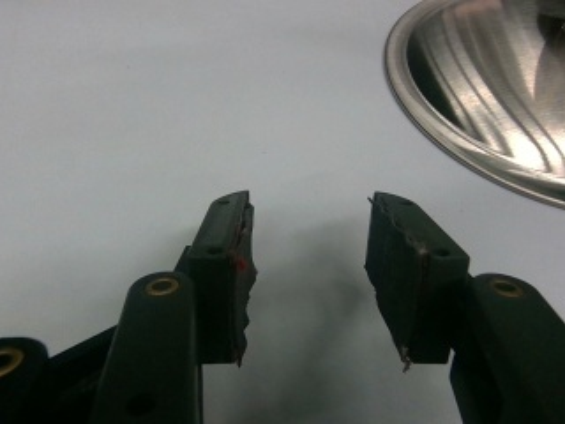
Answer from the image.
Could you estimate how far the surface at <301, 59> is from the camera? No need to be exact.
18 centimeters, roughly.
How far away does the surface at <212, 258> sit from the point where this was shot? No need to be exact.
That's 7 centimeters.
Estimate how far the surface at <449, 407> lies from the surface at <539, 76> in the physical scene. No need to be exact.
Looks like 14 centimeters.
